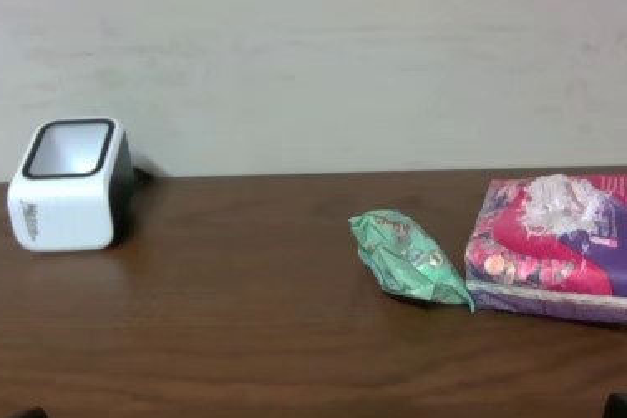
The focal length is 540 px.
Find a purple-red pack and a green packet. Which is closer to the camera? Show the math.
Purple-red pack: at (563, 251), depth ~ 35.9 cm
Green packet: at (400, 254), depth ~ 39.7 cm
Depths: 35.9 < 39.7
Closer: purple-red pack
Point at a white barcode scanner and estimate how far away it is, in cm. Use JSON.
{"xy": [73, 181], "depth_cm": 45.3}
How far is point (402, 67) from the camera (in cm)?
55.2
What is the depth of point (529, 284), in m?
0.36
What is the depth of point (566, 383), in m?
0.33
